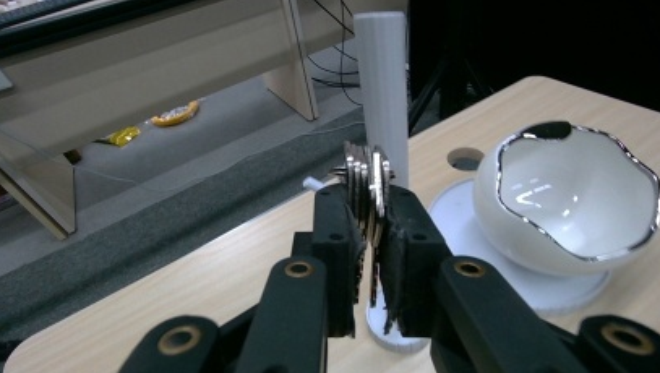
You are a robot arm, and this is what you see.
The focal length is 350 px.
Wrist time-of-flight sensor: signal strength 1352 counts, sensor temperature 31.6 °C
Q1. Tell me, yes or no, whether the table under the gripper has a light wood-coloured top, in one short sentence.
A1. Yes, the tabletop is a light wood colour.

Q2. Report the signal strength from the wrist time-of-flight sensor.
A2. 1352 counts

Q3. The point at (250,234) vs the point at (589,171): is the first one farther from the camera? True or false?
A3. True

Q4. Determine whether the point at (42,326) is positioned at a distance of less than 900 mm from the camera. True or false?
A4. False

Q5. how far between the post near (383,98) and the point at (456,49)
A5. 1294 mm

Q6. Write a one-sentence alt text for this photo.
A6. A black gripper holds a bunch of keys above a light wooden table, beside a white bowl with a wavy silver rim.

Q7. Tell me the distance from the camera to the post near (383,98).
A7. 185 mm

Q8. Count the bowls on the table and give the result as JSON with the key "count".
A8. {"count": 1}

